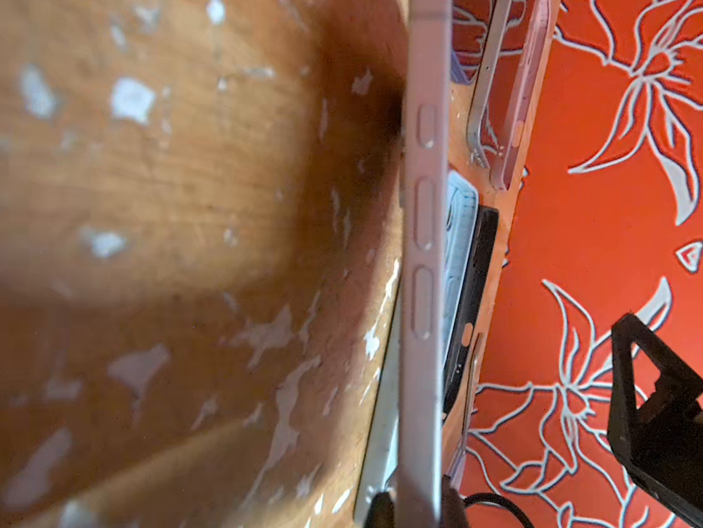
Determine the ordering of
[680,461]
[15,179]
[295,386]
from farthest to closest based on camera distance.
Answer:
[680,461], [295,386], [15,179]

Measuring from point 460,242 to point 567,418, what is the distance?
53.5 centimetres

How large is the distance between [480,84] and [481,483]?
0.658m

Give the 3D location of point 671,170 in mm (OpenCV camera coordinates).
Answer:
(462, -126, 565)

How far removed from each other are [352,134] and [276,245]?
36mm

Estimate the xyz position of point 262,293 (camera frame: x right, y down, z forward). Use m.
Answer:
(-0.017, 0.006, 0.091)

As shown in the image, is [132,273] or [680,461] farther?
[680,461]

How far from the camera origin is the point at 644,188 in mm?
581

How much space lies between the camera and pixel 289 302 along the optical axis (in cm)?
10.1

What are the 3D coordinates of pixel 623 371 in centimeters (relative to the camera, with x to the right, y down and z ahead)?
(15.6, 5.7, 22.6)

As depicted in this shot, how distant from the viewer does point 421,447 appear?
0.074 meters

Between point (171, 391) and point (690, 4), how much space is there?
789 mm

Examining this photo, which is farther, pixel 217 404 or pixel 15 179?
pixel 217 404

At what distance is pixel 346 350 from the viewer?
5.43 inches

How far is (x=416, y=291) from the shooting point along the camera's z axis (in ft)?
0.241

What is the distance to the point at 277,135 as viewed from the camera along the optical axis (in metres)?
0.084

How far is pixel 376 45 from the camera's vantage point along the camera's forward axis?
0.366 ft

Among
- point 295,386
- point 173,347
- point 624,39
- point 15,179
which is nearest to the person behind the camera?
point 15,179

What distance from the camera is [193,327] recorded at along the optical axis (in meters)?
0.076

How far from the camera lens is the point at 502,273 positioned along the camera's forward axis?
0.671 m

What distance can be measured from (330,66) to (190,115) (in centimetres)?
4.0

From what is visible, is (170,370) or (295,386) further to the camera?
(295,386)
